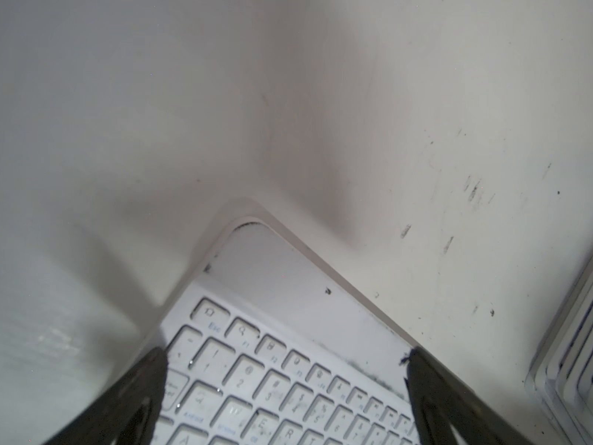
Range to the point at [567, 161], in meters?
~0.194 meters
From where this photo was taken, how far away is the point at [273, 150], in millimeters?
~95 millimeters
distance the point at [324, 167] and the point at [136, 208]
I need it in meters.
~0.072 meters
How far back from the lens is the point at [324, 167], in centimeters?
~10.6 centimeters
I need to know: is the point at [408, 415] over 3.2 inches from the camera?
yes
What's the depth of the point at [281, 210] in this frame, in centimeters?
~10.2 centimeters
